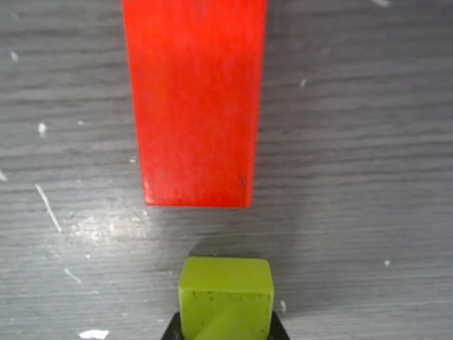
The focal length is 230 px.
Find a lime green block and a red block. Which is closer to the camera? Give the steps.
Lime green block: pixel (226, 288), depth ≈ 7.1 cm
Red block: pixel (194, 20), depth ≈ 4.9 cm
Compare the depths: 4.9 < 7.1
Closer: red block
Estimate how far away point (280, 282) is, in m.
0.087
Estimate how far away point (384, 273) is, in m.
0.086
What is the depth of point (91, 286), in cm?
8.7
